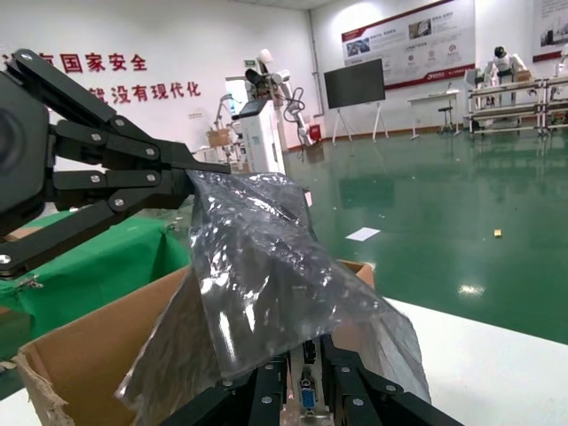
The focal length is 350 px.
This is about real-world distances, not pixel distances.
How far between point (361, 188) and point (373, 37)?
140.90 inches

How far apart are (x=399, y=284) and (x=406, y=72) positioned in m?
5.157

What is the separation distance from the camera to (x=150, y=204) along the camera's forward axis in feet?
0.643

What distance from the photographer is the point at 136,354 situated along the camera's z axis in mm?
443

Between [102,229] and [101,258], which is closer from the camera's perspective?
[102,229]

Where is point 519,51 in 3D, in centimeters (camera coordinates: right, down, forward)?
(354.9, -248.2, 522.0)

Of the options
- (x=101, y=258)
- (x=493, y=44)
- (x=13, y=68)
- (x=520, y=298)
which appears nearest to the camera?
(x=13, y=68)

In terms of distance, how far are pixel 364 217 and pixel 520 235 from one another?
47.62 inches

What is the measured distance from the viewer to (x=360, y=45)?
6275 millimetres

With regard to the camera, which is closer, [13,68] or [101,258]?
[13,68]

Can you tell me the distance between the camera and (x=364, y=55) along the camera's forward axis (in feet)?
20.657

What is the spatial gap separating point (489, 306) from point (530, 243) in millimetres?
797

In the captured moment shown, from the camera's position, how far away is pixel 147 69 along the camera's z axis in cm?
532.3

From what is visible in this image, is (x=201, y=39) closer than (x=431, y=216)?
No

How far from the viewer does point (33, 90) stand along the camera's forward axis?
0.179 m

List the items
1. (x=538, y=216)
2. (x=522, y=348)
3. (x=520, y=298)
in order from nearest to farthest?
(x=522, y=348)
(x=520, y=298)
(x=538, y=216)

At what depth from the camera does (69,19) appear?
4.642 m

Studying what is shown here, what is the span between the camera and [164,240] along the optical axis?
1.348 m

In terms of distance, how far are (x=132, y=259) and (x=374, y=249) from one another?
1.718 metres

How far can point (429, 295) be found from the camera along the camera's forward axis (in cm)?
184.3

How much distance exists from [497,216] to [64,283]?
2.816 metres

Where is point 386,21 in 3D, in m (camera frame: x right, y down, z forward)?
(1.726, -3.321, 5.914)

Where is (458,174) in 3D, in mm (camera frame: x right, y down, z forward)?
(1919, -455, 3851)
